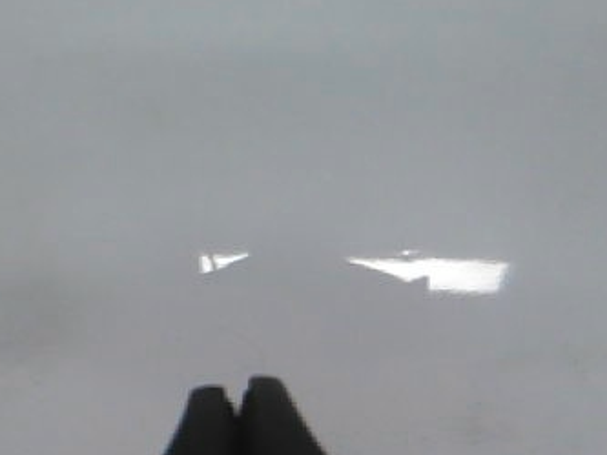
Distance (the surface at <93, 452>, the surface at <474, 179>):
5.9 inches
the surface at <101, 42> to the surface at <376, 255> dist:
4.3 inches
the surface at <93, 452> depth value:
11.3 inches
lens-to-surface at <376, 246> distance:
11.1 inches
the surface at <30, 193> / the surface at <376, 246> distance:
4.4 inches
